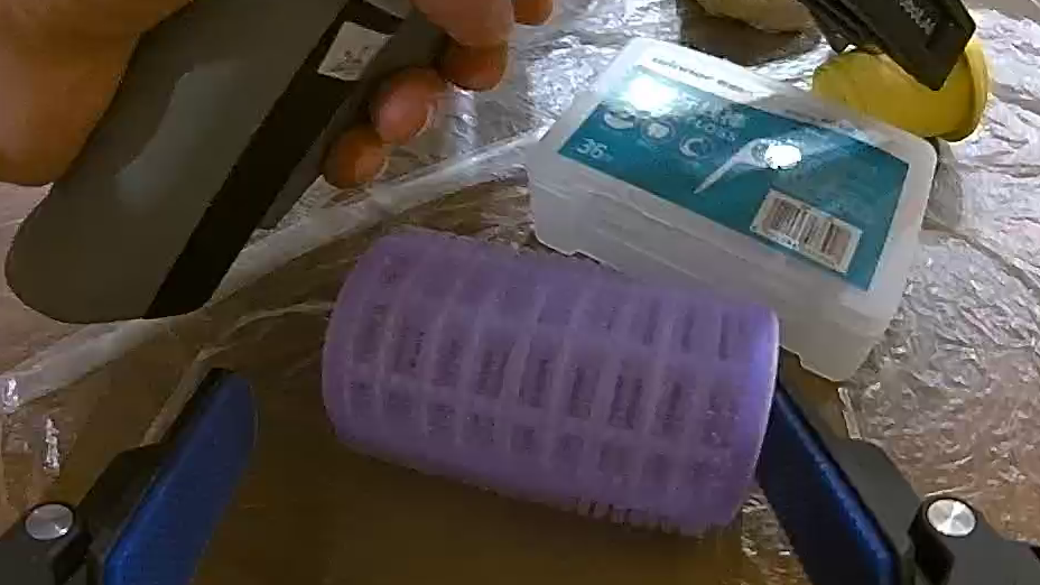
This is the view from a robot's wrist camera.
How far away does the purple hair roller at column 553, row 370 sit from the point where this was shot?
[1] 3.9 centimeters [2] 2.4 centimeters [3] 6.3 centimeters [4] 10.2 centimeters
[4] 10.2 centimeters
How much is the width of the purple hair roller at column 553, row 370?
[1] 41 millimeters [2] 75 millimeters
[1] 41 millimeters
